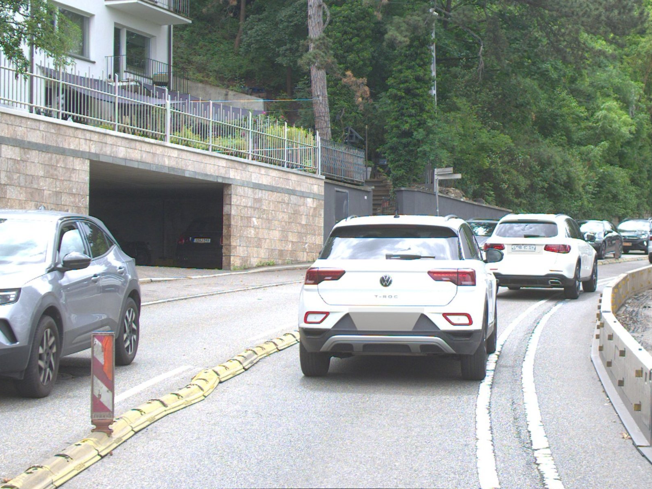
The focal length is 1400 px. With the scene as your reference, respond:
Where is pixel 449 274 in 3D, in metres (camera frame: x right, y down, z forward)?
(1.09, 0.27, 12.35)

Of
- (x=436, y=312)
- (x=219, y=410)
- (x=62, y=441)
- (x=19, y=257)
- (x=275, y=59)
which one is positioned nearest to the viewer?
(x=62, y=441)

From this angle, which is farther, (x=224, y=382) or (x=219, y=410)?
(x=224, y=382)

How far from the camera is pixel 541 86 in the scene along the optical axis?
65575mm

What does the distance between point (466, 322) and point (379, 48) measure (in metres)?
38.0

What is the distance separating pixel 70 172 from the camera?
92.6 feet

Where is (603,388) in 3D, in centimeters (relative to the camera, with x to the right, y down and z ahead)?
(254, 131, 1279)

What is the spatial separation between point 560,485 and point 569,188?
166 ft

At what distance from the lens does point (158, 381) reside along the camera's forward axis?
41.9 ft

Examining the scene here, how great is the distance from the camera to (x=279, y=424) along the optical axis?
10558mm

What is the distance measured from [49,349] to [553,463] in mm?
4544

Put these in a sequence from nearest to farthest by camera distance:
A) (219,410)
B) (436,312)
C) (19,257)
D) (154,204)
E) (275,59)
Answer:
(219,410), (436,312), (19,257), (154,204), (275,59)

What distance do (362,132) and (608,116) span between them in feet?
74.9

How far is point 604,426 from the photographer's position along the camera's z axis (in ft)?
34.4

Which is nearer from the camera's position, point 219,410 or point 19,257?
point 219,410

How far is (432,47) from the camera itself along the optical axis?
152ft

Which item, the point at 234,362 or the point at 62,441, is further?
the point at 234,362

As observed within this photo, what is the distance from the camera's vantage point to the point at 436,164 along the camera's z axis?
2008 inches

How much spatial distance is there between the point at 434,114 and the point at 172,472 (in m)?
38.4

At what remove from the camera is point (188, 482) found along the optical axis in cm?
815

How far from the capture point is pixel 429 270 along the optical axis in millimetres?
12292

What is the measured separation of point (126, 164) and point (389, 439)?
2170cm

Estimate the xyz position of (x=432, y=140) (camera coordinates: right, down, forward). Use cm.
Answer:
(353, -341, 4623)
